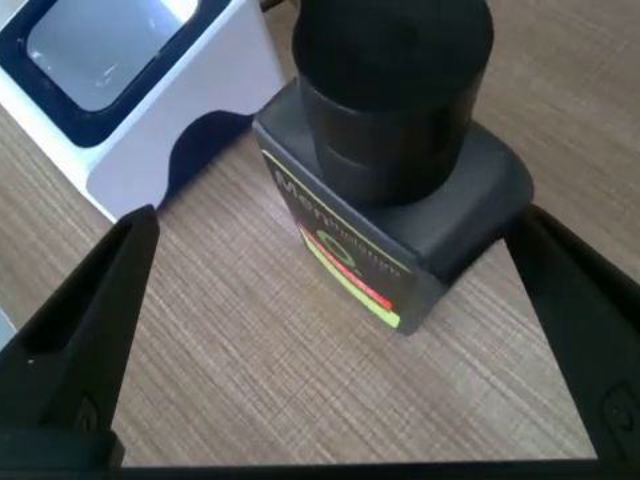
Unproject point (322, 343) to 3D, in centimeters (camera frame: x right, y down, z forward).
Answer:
(0.1, 4.4, 18.9)

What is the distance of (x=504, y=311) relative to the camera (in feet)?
0.615

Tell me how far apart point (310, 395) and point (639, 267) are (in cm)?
14.7

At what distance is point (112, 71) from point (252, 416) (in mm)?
153

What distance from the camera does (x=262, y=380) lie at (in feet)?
0.611

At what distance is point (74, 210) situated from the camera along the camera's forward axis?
22.1 centimetres

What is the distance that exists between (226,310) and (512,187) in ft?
0.461

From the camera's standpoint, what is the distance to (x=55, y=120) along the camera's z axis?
167 millimetres

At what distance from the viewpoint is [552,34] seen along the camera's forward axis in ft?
0.757

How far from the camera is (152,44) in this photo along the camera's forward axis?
0.170 m

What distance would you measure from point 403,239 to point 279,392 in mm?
121

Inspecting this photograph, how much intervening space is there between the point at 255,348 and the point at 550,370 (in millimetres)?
120

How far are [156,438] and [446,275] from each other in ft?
0.503

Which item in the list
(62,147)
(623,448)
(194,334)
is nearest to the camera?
(623,448)

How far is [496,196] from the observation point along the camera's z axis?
0.295 feet

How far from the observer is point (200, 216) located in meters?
0.213

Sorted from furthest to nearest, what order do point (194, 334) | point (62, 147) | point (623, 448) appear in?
point (194, 334) > point (62, 147) > point (623, 448)

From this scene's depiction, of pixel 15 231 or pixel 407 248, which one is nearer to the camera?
pixel 407 248

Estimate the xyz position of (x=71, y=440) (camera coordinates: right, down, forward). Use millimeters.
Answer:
(-35, 28, 59)

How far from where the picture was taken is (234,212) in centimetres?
21.2

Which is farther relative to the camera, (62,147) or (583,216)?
(583,216)

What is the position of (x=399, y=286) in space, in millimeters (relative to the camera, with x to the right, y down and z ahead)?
(19, 11, 108)

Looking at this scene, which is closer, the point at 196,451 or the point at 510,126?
the point at 196,451
